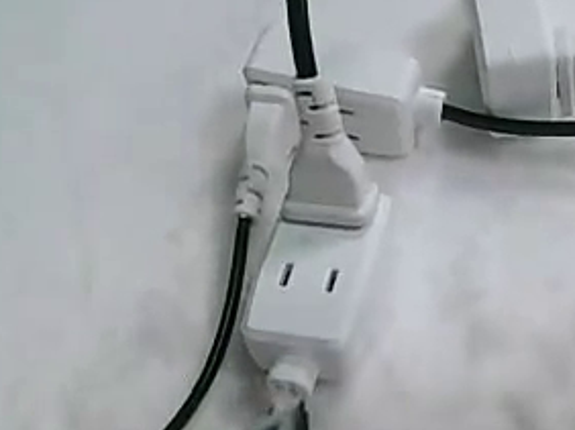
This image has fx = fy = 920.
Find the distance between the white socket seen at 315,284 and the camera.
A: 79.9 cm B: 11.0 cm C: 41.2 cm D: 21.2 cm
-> D
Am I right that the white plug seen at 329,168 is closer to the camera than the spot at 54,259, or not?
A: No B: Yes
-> B
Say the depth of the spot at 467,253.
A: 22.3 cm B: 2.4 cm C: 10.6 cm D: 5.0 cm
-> A
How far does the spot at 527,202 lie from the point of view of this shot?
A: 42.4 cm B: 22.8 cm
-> B
